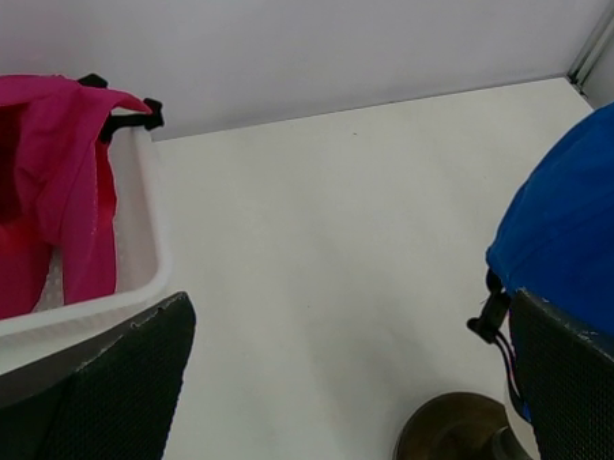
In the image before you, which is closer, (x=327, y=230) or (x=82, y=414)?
(x=82, y=414)

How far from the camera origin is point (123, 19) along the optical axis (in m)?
0.580

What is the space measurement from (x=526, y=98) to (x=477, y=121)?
12.5 centimetres

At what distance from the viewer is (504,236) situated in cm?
22.4

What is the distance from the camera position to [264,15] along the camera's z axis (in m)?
0.635

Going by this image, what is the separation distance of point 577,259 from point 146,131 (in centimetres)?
49.8

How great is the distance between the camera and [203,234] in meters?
0.640

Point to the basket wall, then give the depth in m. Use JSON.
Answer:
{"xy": [139, 238], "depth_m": 0.556}

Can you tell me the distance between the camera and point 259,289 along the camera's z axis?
60.6cm

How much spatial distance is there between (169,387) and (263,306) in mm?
466

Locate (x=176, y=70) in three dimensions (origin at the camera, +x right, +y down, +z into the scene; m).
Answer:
(-0.155, -0.192, 0.654)

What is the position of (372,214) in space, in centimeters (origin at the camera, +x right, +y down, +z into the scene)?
(8.5, -2.0, 68.6)

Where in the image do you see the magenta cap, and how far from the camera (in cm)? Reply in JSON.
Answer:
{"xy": [17, 199], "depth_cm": 53.9}

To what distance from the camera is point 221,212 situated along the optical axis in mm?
662

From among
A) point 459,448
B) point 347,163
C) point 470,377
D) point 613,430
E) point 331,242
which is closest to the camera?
point 613,430

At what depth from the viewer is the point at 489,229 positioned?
27.22 inches

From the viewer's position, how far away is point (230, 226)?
0.651 m

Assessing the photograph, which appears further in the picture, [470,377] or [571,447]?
[470,377]

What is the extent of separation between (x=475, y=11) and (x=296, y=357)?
0.548 metres
